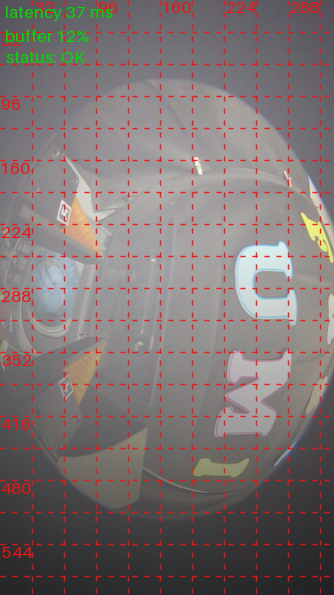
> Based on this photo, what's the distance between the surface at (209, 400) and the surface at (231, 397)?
9.3 cm
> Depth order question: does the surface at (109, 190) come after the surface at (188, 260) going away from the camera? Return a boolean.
true
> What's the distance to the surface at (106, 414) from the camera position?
19.5 cm
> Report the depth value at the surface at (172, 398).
50.5 cm
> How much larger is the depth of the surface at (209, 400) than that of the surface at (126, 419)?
23.5 cm
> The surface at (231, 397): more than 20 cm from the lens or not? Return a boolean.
true
